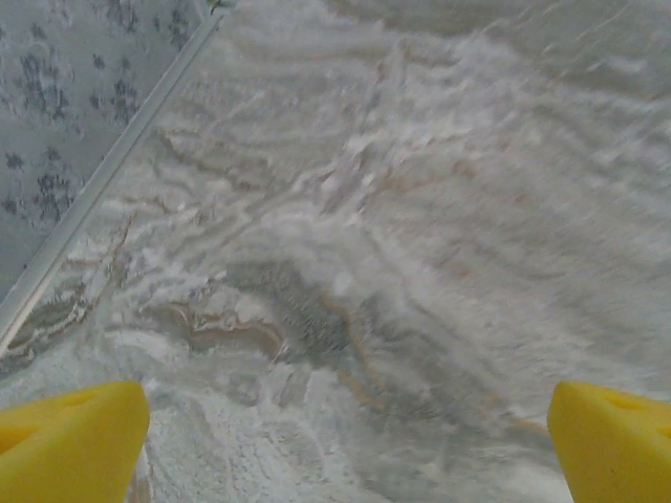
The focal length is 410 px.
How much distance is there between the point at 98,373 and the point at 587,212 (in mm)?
287

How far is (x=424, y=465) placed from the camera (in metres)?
0.181

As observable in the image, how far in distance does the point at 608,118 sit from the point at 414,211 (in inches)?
5.85

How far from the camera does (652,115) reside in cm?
26.6

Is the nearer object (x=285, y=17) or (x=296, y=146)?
(x=296, y=146)

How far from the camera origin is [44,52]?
32.4 cm

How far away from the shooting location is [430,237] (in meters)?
0.238

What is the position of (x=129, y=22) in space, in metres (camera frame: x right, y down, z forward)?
(-0.197, -0.221, 0.392)

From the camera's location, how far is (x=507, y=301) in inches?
8.44

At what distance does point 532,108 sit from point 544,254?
0.116m

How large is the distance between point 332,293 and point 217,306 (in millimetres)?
65

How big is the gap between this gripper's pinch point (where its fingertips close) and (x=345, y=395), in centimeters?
11.2

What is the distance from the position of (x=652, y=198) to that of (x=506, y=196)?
0.266ft

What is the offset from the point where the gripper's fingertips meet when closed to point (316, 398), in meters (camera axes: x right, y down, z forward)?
(-0.010, 0.037, 0.107)

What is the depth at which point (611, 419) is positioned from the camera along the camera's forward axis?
0.238 feet

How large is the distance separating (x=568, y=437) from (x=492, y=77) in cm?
28.0

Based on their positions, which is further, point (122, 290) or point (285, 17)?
point (285, 17)

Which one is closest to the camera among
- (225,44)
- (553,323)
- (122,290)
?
(553,323)

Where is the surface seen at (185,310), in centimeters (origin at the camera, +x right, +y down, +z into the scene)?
(-8.4, 3.3, 23.1)

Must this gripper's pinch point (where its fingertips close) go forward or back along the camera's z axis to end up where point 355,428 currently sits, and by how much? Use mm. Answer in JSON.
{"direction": "forward", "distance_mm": 98}

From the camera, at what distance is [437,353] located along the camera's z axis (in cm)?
20.5

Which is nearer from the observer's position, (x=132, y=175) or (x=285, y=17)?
(x=132, y=175)

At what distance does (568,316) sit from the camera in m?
0.207

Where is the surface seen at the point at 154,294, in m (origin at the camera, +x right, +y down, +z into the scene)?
(-0.104, 0.025, 0.238)

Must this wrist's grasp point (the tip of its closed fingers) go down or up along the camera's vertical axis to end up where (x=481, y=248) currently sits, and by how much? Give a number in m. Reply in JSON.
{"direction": "up", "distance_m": 0.036}

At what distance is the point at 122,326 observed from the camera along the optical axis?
230mm

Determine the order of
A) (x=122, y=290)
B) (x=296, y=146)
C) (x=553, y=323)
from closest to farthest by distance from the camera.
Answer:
1. (x=553, y=323)
2. (x=122, y=290)
3. (x=296, y=146)
